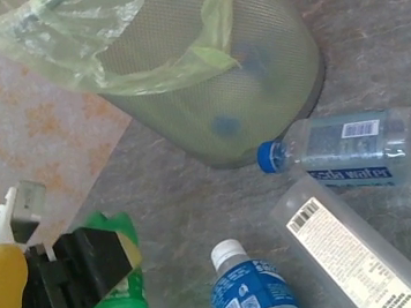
Input: To point the jaws dead-on at the blue-labelled bottle at [248, 300], how much should they move horizontally and vertically in the end effector's frame? I need it in cm. Just the number. Use signs: + is right and up.
Output: (-0.4, -21.6)
Input: What's the depth to the blue-labelled bottle at [248, 300]? I need it in cm. Just the number.
Output: 34.3
